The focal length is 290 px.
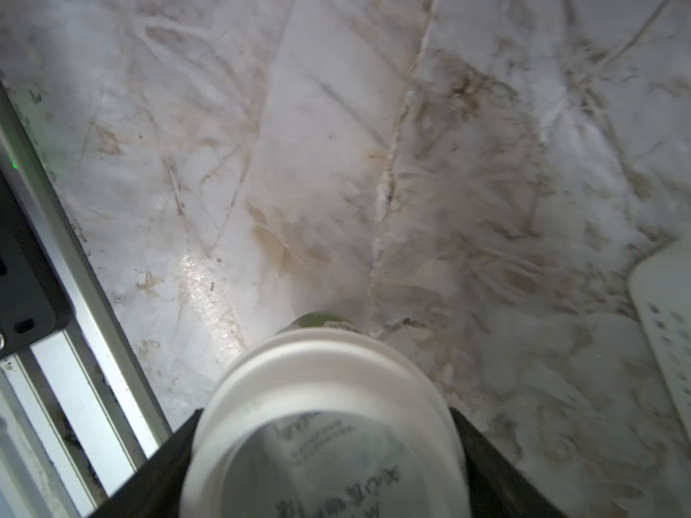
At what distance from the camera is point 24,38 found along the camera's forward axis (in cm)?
15.1

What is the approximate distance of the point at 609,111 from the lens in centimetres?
19.7

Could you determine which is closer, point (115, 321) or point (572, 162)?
point (115, 321)

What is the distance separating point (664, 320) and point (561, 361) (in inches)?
2.47

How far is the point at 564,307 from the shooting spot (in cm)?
19.9

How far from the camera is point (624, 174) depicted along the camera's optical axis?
0.658 feet

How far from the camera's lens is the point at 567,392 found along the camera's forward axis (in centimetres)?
20.3

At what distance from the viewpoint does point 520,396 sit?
0.198 meters

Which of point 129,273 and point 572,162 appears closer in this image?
point 129,273

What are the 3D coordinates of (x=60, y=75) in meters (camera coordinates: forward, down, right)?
(0.154, -0.097, -0.162)

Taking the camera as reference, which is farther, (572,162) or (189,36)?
(572,162)

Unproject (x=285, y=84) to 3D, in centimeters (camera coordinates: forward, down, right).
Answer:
(17.1, -9.6, -3.6)

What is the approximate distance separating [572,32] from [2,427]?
40.8 cm

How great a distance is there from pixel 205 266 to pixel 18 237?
97 millimetres

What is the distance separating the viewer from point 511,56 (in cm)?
18.7

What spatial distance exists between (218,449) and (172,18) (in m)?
0.207

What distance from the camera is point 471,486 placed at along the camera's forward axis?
0.078 metres

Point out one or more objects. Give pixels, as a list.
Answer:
- sixth white-lidded cup (323, 425)
